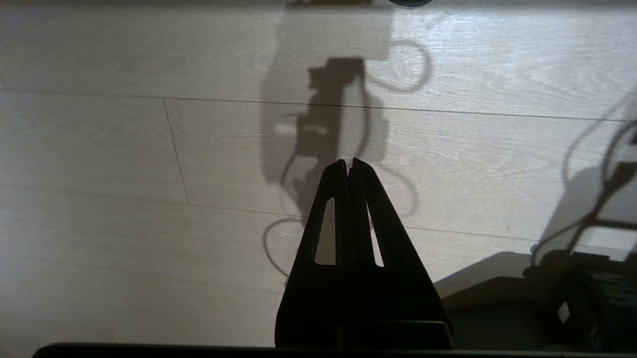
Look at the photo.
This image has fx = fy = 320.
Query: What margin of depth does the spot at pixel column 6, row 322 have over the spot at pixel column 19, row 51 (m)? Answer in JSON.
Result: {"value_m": 0.418}
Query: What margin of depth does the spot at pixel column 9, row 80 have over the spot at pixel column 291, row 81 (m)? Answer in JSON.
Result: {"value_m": 0.083}
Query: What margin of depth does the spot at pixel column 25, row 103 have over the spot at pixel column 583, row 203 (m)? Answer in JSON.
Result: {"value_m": 0.088}
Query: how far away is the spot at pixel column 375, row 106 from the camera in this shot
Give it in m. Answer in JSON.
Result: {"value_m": 0.442}
